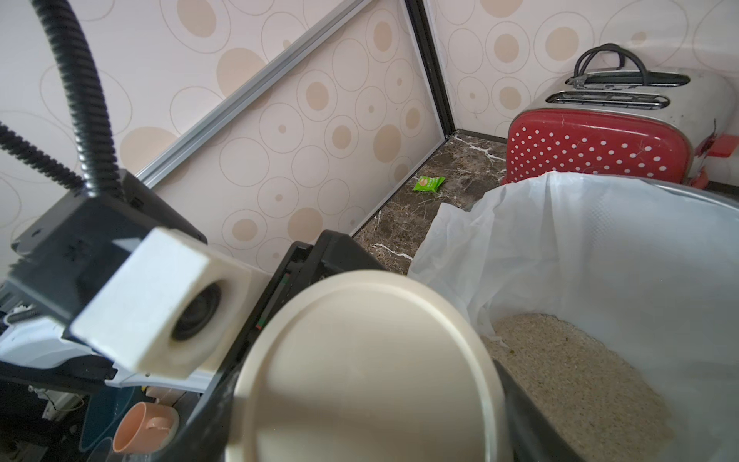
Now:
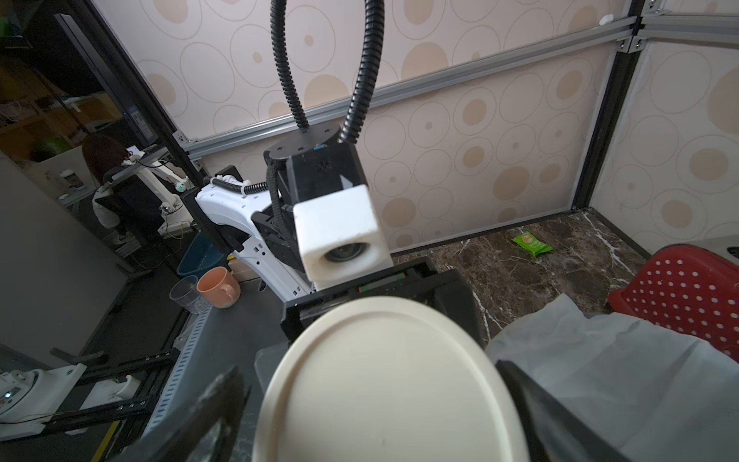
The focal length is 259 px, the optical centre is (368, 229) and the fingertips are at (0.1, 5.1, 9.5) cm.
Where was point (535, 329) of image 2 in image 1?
[432, 251]
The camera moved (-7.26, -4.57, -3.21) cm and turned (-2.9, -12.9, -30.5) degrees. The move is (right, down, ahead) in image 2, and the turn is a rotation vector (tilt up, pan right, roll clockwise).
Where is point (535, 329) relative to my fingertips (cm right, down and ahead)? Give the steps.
Same point in image 1: (432, 251)
Lens distortion: small
With the camera's turn undone = (432, 251) rotated by (2.9, 12.9, 30.5) degrees = (476, 287)
Parallax in x = 476 - 535 = -59 px
Pixels from centre = 476 - 368 = 108 px
Depth = (focal length · move right - pixels from centre · move ahead) / parallax = (259 · (-7.26) - 108 · (-3.21)) / (-59) = (-1880.34 - (-346.68)) / (-59) = -1533.66 / (-59) = 26.0 cm
Right of the camera ≈ 16.8 cm
Down from the camera ≈ 9.3 cm
Offset = (right, down, depth) - fingertips = (16.8, 9.3, 26.0) - (0.1, 5.1, 9.5) = (16.7, 4.2, 16.5) cm
Would closing now pinch that exact spot? no
